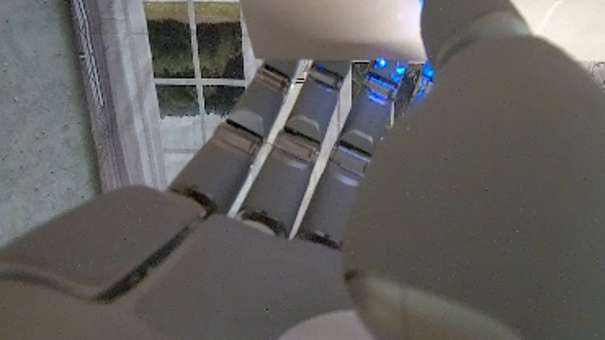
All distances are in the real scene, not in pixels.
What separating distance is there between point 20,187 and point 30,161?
43 millimetres

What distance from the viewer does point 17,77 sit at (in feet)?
2.118

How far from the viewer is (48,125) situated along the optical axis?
0.710m

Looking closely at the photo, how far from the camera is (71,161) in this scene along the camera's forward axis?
76.7cm

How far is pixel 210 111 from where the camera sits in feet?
2.295

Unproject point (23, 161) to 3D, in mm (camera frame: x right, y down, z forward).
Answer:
(-446, -16, 668)

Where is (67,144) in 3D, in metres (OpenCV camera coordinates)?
(-0.432, -0.047, 0.757)

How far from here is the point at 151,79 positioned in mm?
698

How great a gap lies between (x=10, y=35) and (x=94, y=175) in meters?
0.271

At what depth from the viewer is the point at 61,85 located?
2.403 ft

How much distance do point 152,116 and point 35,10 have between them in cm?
23.2

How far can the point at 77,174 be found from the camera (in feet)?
2.576

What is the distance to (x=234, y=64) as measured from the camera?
2.168 feet

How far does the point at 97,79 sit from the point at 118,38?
0.277 feet

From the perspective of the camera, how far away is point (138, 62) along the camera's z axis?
27.20 inches

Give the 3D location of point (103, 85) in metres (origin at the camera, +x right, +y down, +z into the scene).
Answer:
(-0.353, -0.144, 0.716)
